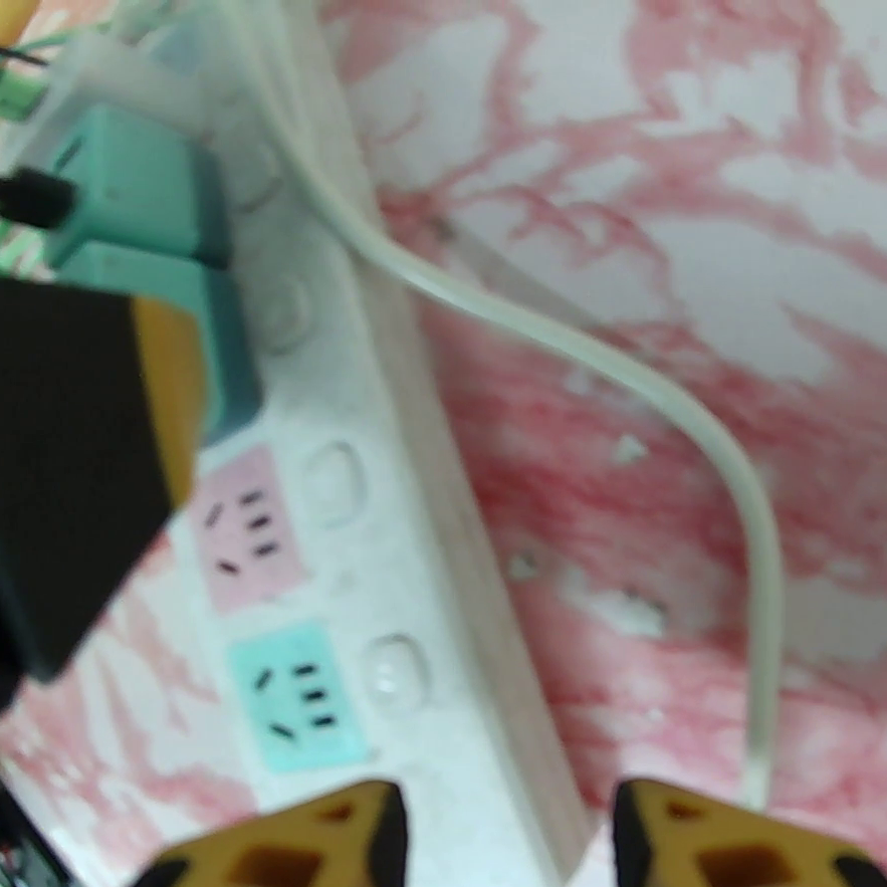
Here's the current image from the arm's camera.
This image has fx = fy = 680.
Q: Zoomed in at the top of this image and scrolling down, which of the teal plug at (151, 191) or the white power strip comes into view first? Format: JSON
A: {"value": "the teal plug"}
Q: If the teal plug and the white power strip were packed in a box in reverse order from how the photo shows them, which side would the white power strip be on, left or right? Format: JSON
A: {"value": "left"}
Q: If this photo were flipped vertically, which side of the teal plug would the white power strip appear on, left or right? Format: JSON
A: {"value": "right"}
